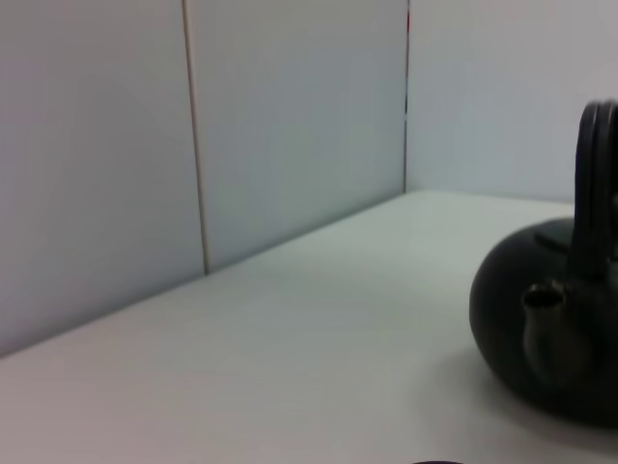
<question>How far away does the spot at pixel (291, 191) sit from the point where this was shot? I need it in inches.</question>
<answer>I'd estimate 24.1 inches.</answer>
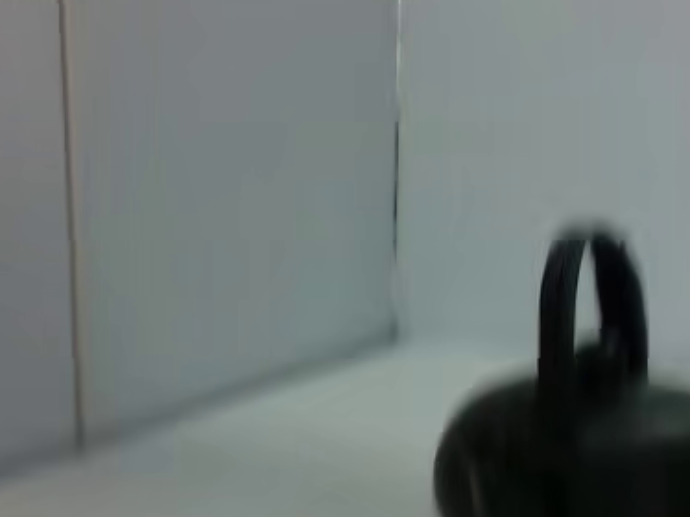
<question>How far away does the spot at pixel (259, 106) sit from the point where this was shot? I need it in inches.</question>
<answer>I'd estimate 31.2 inches.</answer>
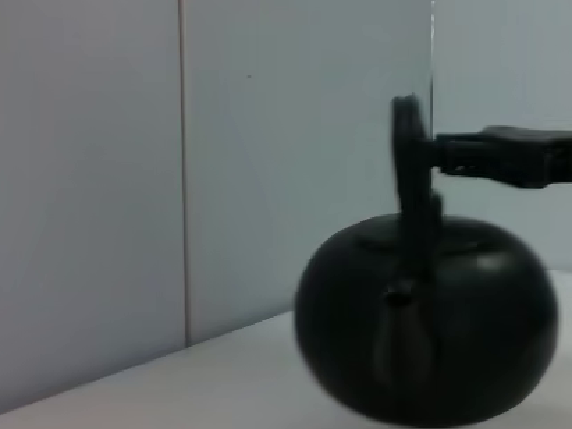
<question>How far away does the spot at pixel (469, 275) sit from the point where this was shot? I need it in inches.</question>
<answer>I'd estimate 14.8 inches.</answer>
